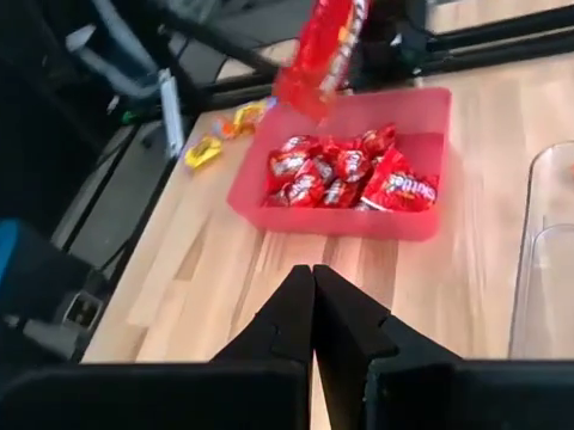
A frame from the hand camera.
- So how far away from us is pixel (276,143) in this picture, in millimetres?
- Approx. 576 millimetres
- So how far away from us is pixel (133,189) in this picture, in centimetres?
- Approx. 216.4 centimetres
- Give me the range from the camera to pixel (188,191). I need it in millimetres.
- Approx. 641 millimetres
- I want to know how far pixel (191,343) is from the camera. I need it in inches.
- Approx. 18.6 inches
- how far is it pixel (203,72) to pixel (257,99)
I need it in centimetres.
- Approx. 13.3 centimetres
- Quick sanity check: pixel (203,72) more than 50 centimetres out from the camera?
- Yes
